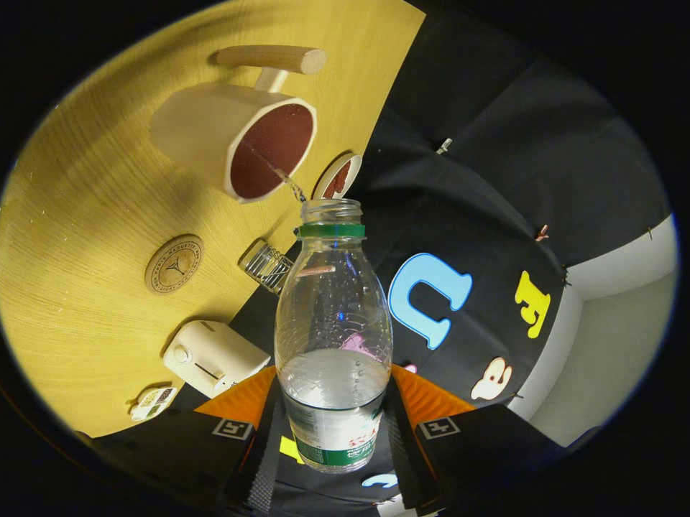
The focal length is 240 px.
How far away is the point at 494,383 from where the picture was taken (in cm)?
71.6

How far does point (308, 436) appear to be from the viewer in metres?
0.096

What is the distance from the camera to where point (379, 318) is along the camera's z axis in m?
0.101

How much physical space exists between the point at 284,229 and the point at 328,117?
0.322m

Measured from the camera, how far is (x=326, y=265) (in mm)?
100

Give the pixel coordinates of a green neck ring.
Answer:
(333, 231)

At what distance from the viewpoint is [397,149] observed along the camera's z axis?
0.906m

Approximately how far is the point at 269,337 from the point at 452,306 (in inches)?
24.78

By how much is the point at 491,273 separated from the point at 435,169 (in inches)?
22.15

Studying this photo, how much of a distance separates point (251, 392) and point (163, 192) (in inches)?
7.95

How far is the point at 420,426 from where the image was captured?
0.064 m

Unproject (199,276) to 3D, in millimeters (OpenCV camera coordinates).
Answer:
(-218, 28, 304)

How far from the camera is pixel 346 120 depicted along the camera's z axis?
416mm

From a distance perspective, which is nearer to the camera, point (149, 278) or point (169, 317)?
point (149, 278)

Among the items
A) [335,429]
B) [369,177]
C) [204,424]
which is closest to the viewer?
[204,424]

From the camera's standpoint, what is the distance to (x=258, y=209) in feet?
1.227

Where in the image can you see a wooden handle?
(270, 59)

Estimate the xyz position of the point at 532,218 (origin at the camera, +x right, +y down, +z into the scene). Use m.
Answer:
(0.939, -0.241, 0.882)
